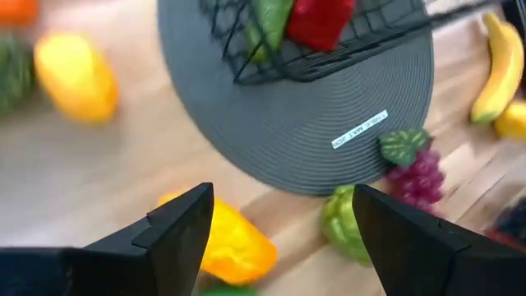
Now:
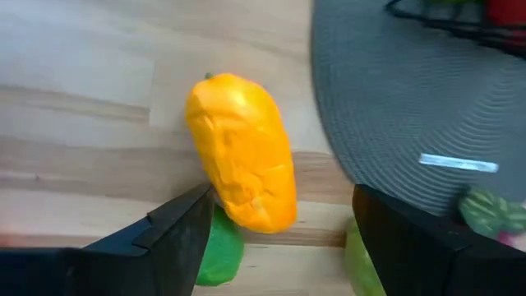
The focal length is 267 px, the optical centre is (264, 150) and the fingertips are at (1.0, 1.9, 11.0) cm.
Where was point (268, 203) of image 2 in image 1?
[246, 257]
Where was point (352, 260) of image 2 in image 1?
[340, 245]
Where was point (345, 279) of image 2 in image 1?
[351, 261]
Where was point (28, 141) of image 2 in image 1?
out of view
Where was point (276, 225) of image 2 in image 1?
[261, 266]
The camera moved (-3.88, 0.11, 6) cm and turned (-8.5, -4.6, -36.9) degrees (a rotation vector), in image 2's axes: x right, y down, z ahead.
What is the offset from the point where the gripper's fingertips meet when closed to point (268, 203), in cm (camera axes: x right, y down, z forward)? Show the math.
Same point in image 1: (246, 257)
Lens distortion: small
With the camera's turn undone = (246, 257) rotated by (8.5, 4.6, 36.9) degrees = (221, 191)
Disparity in x = 221 - 268 = -47 px
Pixels from centre = 221 - 264 = -43 px
Depth = (focal length * move right - pixels from centre * move ahead) / disparity = (267 * (-3.88) - (-43) * 6) / (-47) = (-1035.96 - (-258)) / (-47) = -777.96 / (-47) = 16.6 cm
Right of the camera = (x - centre x) * depth / focal length = (268 - 264) * 16.6 / 267 = 0.2 cm
Down from the camera = (y - centre y) * depth / focal length = (203 - 150) * 16.6 / 267 = 3.3 cm
From the fingertips = (right, down, depth) - fingertips = (0.2, 3.3, 16.6) - (1.0, 1.9, 11.0) = (-0.8, 1.4, 5.6) cm
If I closed now, would that point be between the fingertips? no
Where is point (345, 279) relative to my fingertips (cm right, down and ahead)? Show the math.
Same point in image 1: (351, 261)
Lens distortion: small
With the camera's turn undone = (351, 261) rotated by (8.5, 4.6, 36.9) degrees = (298, 255)
Disparity in x = 298 - 345 = -47 px
Pixels from centre = 298 - 264 = 34 px
Depth = (focal length * move right - pixels from centre * move ahead) / disparity = (267 * (-3.88) - 34 * 6) / (-47) = (-1035.96 - 204) / (-47) = -1239.96 / (-47) = 26.4 cm
Right of the camera ~ 8.1 cm
Down from the camera ~ 12.9 cm
From the fingertips = (right, down, depth) - fingertips = (8.1, 12.9, 26.4) - (1.0, 1.9, 11.0) = (7.1, 11.0, 15.4) cm
If I closed now, would that point be between the fingertips? no
